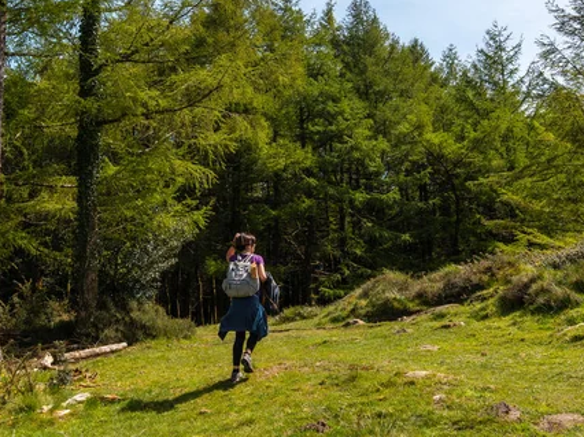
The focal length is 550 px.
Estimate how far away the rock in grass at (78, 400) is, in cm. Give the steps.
Edge pixels: (61, 403), (90, 396)
True size: about 30.5 cm
Apparent size = sqrt((90 - 61)^2 + (403 - 396)^2) = 30 px
Depth = focal length * true size / apparent size = 550 * 30.5 / 30 = 559.2 cm
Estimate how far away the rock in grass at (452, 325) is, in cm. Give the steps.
Edge pixels: (440, 325), (465, 324)
True size: about 39.6 cm
Apparent size = sqrt((465 - 440)^2 + (325 - 324)^2) = 25 px
Depth = focal length * true size / apparent size = 550 * 39.6 / 25 = 871.2 cm
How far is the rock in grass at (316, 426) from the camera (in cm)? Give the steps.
Edge pixels: (305, 425), (328, 429)
True size: about 15.9 cm
Apparent size = sqrt((328 - 305)^2 + (429 - 425)^2) = 23 px
Depth = focal length * true size / apparent size = 550 * 15.9 / 23 = 380.2 cm
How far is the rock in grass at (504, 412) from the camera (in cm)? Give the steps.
Edge pixels: (492, 405), (520, 418)
True size: about 20.1 cm
Apparent size = sqrt((520 - 492)^2 + (418 - 405)^2) = 31 px
Depth = focal length * true size / apparent size = 550 * 20.1 / 31 = 356.6 cm
